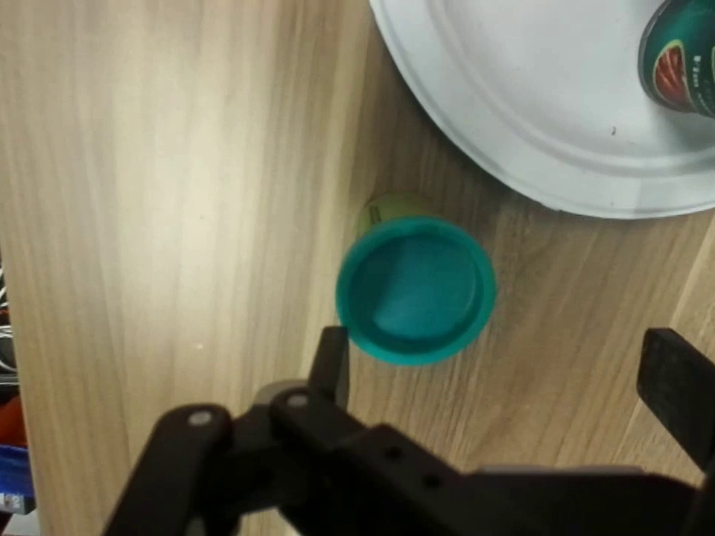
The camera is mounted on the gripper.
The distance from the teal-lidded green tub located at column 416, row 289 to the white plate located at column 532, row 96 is 84 millimetres.
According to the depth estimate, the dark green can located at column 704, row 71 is 158 millimetres from the camera.
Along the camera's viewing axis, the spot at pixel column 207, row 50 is 191 millimetres out.
